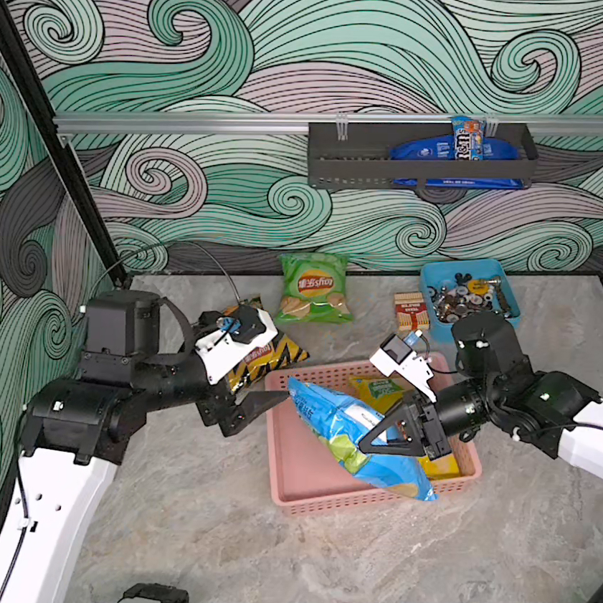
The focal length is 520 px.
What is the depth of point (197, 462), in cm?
93.5
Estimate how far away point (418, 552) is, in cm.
83.6
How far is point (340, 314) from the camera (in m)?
1.102
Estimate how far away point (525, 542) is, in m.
0.847
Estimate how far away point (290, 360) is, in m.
1.022
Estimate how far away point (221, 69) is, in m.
0.916
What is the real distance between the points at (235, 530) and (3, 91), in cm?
82.4
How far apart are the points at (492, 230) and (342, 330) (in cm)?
41.8
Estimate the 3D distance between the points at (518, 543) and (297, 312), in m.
0.590
